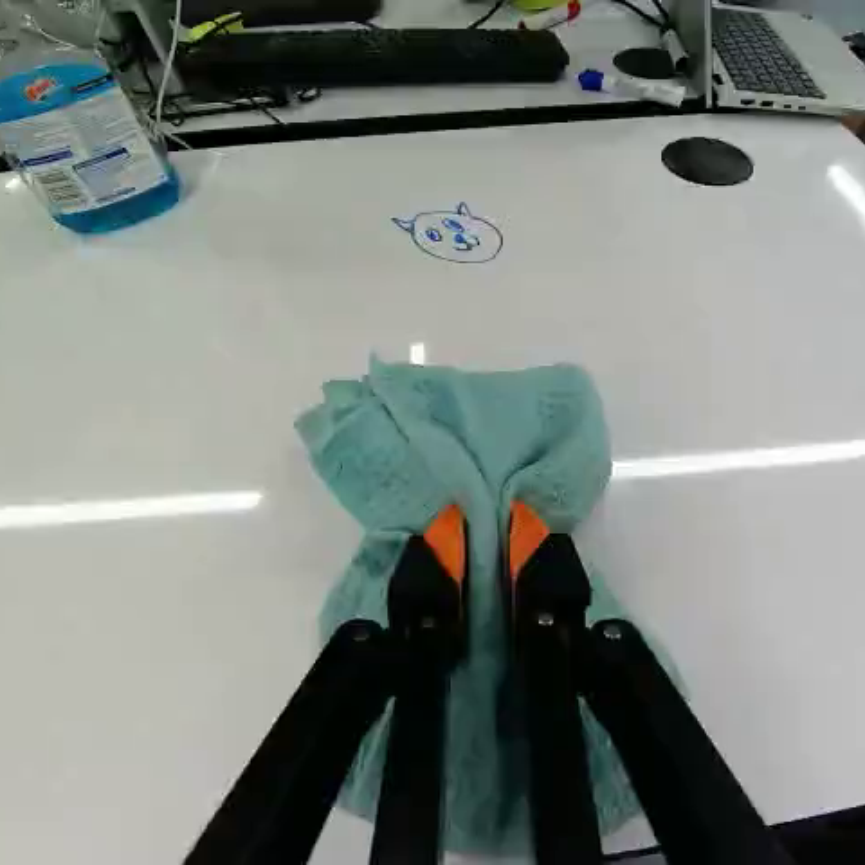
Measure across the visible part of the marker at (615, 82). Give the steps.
Physical size ~ 12.1 cm
Endpoints: (577, 75), (683, 95)
Size in the image = sqrt((683 - 577)**2 + (95 - 75)**2) = 108 px
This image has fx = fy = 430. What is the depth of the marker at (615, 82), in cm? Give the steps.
Distance = focal length * physical size / size in the image = 430 * 12.1 / 108 = 48.2 cm
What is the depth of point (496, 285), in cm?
34.6
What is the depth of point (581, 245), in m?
0.370
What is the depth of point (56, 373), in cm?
30.4
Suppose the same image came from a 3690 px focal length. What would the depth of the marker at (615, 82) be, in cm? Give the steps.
Distance = focal length * physical size / size in the image = 3690 * 12.1 / 108 = 413.4 cm
